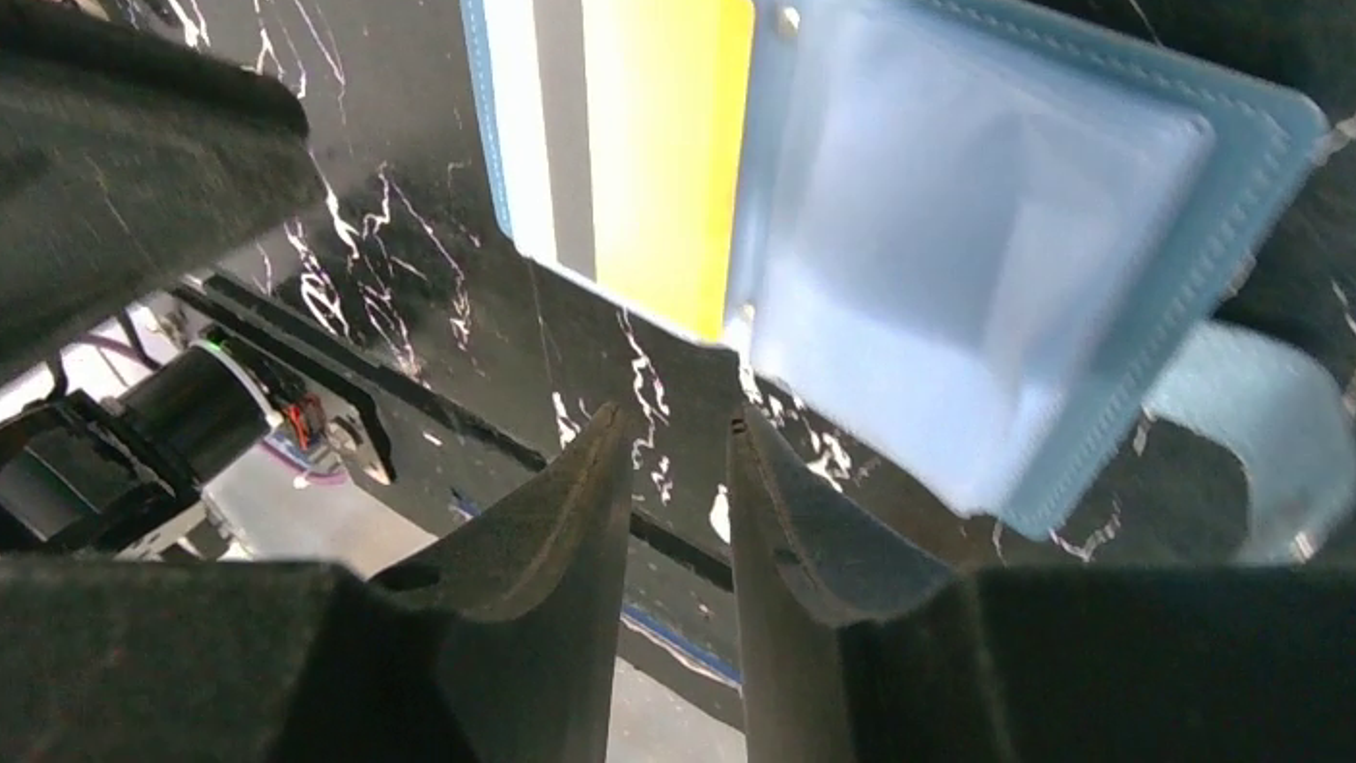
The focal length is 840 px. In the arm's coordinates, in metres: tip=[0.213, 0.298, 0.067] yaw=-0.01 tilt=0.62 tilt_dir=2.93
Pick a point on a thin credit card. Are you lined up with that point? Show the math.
Thin credit card: at (621, 33)
Going straight down, the gripper lands at: (789, 288)
Offset right in the picture ≈ -0.039 m
Offset up in the picture ≈ 0.046 m
Picture right, in the arm's axes = (cos(yaw), sin(yaw)) = (cos(-0.01), sin(-0.01)) = (1.000, -0.010)
Picture up, in the arm's axes = (-sin(yaw), cos(yaw)) = (0.010, 1.000)
Move = offset right × picture right + offset up × picture up = -0.039 × (1.000, -0.010) + 0.046 × (0.010, 1.000) = (-0.039, 0.046) m
New position = tip + move = (0.213, 0.298) + (-0.039, 0.046) = (0.174, 0.344) m
Distance to move = √((-0.039)² + 0.046²) = 0.060 m
Lined up (within 0.02 m)? 0.060 ≥ 0.02, so no
